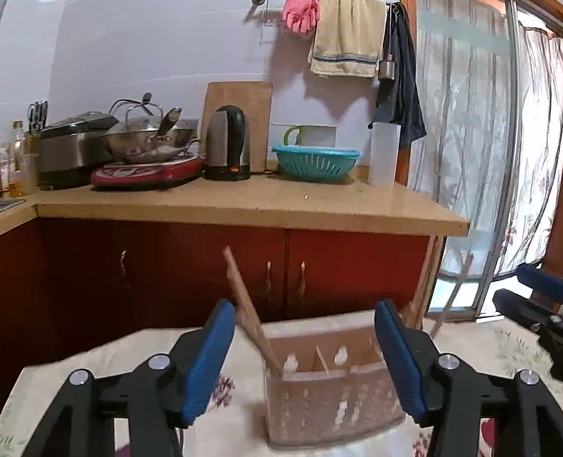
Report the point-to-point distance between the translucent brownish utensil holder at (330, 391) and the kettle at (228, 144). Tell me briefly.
Around 0.738 meters.
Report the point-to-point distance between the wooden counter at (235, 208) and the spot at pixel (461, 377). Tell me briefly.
Around 0.541 meters.
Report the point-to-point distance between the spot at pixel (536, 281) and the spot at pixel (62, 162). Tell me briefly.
Around 1.104 meters.
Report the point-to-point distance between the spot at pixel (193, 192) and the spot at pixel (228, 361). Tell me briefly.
Around 0.422 meters.
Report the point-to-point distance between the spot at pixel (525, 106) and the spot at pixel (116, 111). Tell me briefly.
Around 2.187 meters.
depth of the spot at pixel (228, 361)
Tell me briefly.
Looks like 0.422 meters.
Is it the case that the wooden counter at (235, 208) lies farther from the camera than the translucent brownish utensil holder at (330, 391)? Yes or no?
Yes
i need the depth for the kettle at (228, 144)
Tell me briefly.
I'd estimate 0.822 meters.
